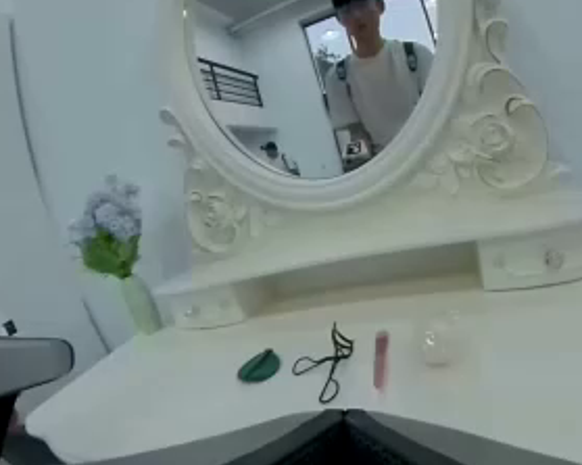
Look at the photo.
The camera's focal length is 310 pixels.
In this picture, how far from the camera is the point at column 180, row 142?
61.2 centimeters, roughly.

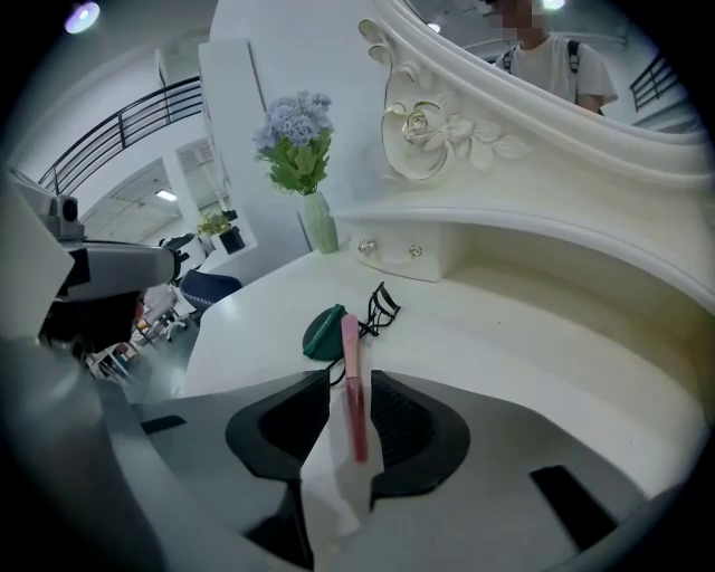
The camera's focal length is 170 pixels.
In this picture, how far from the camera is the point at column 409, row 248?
18.3 centimeters, roughly.

